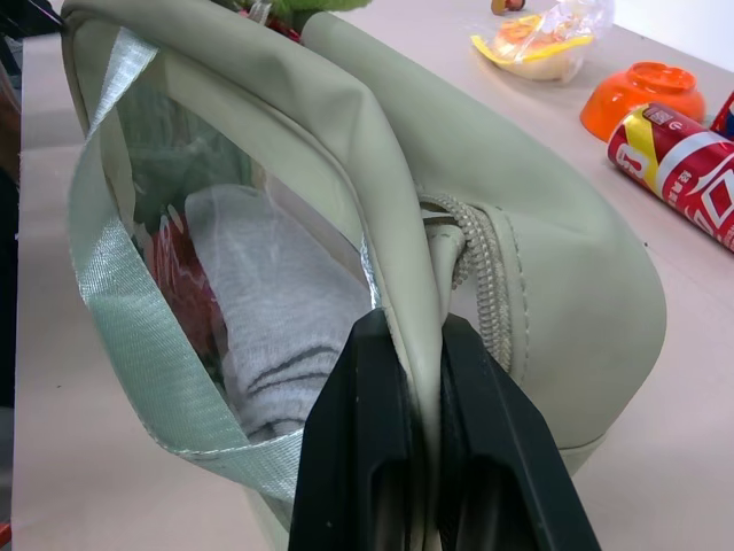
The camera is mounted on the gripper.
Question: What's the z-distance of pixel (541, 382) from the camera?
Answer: 0.097 m

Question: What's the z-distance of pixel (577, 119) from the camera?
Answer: 0.450 m

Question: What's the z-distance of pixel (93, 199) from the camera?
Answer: 0.154 m

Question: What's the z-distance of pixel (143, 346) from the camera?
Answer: 0.141 m

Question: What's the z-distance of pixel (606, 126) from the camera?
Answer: 0.416 m

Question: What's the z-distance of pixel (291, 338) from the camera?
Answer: 0.162 m

